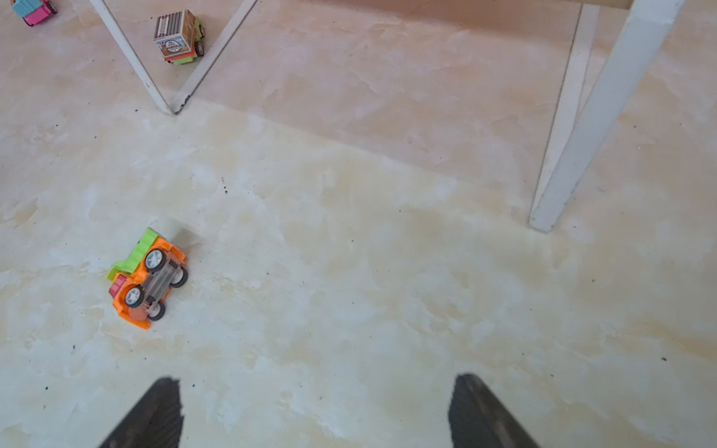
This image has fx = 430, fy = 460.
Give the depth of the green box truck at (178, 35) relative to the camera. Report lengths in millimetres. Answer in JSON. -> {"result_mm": 323}
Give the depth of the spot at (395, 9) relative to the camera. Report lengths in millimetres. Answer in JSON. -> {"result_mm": 357}
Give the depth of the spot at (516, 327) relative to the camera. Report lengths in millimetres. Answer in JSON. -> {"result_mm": 254}
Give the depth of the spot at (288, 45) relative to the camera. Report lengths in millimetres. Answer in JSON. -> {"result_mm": 355}
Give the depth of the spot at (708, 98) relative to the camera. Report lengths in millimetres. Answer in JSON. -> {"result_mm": 295}
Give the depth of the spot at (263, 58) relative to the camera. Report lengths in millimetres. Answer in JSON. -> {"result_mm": 351}
